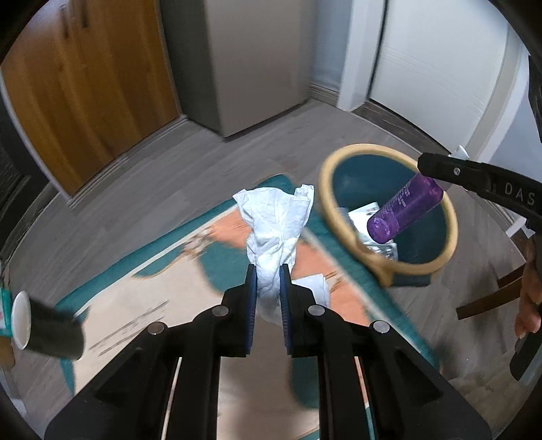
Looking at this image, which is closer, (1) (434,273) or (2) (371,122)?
(1) (434,273)

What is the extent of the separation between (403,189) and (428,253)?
22.6 cm

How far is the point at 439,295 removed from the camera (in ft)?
1.43

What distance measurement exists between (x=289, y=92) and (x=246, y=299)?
966mm

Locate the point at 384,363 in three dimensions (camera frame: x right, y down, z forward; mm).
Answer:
(35, 43, 45)

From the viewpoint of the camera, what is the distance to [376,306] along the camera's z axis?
0.727 feet

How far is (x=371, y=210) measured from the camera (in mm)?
436

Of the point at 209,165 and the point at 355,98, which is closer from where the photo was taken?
the point at 209,165

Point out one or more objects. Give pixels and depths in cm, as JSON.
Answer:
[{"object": "crumpled white tissue", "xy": [275, 223], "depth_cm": 12.3}, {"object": "patterned rug", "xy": [162, 270], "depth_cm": 25.6}]

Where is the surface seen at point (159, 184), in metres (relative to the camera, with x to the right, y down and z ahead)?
(-0.389, -0.132, 0.662)

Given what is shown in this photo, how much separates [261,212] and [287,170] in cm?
58.8

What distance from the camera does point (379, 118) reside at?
3.103 ft

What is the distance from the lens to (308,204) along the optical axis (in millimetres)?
131

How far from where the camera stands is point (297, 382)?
7.11 inches

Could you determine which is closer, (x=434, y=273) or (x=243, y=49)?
(x=434, y=273)

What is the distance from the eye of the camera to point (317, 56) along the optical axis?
80.5 centimetres

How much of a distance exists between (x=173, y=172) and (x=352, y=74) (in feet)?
3.07

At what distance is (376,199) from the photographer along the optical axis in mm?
431
